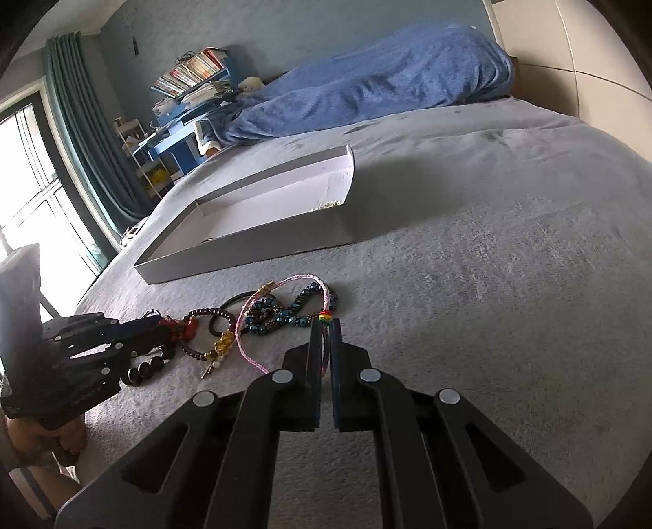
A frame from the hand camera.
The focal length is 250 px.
<question>Let me know the depth of the point at x=355, y=363. I need it in inches.</question>
<answer>about 3.5 inches</answer>
<question>camera to the point at x=331, y=135 distance pls
I need it in inches.</question>
<answer>about 24.8 inches</answer>
<question>Depth of the point at x=143, y=204 from the viewer (inches)?</question>
<answer>about 67.9 inches</answer>
<question>Camera-wise, the point at x=421, y=254 or the point at x=185, y=203, which is closer?</question>
<answer>the point at x=421, y=254</answer>
<question>In this picture, how far from the camera is the point at x=320, y=219 (inches)?</question>
<answer>about 7.7 inches</answer>
<question>Would the point at x=396, y=280 be more than 2.8 inches from the camera in this shot? Answer yes or no.</question>
<answer>yes</answer>
